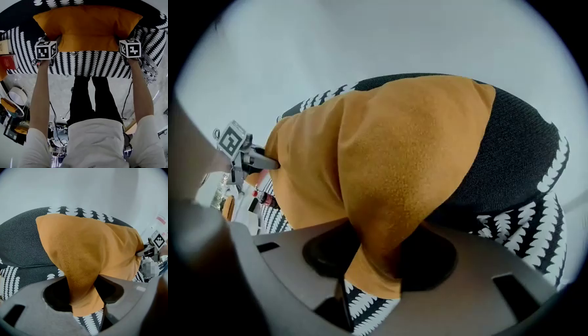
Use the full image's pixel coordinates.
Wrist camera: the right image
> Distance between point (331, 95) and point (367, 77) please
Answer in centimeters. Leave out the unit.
10.7
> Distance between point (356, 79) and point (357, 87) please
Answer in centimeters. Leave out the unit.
4.8
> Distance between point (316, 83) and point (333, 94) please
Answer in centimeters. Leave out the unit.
12.5
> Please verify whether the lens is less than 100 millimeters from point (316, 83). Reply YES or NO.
NO
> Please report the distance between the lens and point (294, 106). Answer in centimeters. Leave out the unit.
34.0
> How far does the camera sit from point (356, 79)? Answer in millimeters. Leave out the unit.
191
